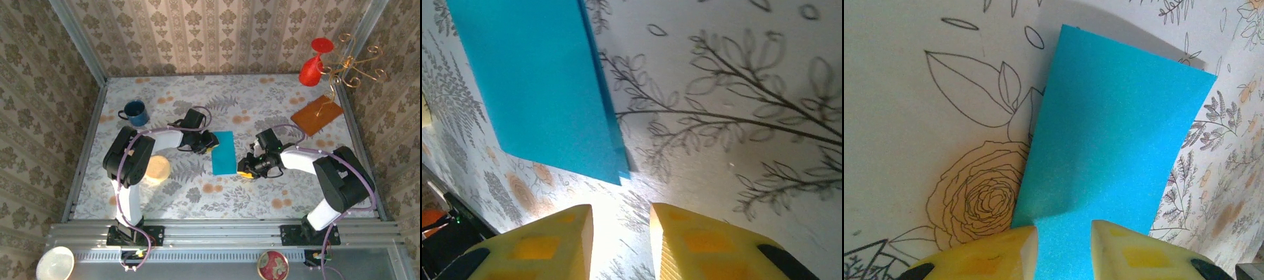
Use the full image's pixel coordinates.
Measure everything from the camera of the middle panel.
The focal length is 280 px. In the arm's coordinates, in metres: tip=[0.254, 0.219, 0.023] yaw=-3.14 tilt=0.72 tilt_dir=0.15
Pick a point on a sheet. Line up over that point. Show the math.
Sheet: pixel (525, 48)
Where the gripper would land: (646, 193)
Gap right in the image ≈ -0.061 m
Gap up in the image ≈ 0.043 m
Image right, in the arm's axes = (cos(yaw), sin(yaw)) = (cos(-3.14), sin(-3.14)) = (-1.000, -0.002)
Image up, in the arm's axes = (-sin(yaw), cos(yaw)) = (0.002, -1.000)
Move = gap right * image right + gap up * image up = -0.061 * (-1.000, -0.002) + 0.043 * (0.002, -1.000) = (0.061, -0.043) m
Target = tip + move = (0.254, 0.219) + (0.061, -0.043) = (0.315, 0.176) m
Distance to move = sqrt(0.061^2 + (-0.043)^2) = 0.075 m
Lined up before moving (within 0.02 m)? 0.075 >= 0.02, so no
